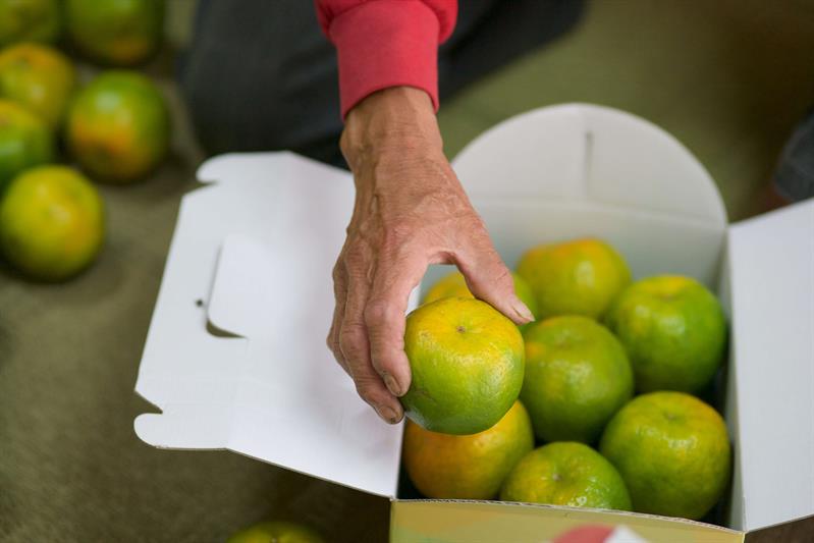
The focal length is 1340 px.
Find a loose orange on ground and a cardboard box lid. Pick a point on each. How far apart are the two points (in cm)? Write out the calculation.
Loose orange on ground: at (118, 126), depth ≈ 103.6 cm
Cardboard box lid: at (260, 327), depth ≈ 72.4 cm
Gap in the image plane ≈ 20.3 cm
Depth gap = 103.6 - 72.4 = 31.2 cm
Straight-line distance = sqrt(gap in the image plane^2 + depth gap^2) = sqrt(20.3^2 + 31.2^2) = 37.2 cm
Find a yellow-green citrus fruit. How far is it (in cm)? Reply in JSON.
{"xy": [462, 366], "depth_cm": 64.8}
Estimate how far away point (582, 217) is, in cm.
87.6
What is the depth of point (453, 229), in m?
0.696
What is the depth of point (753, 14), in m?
1.176
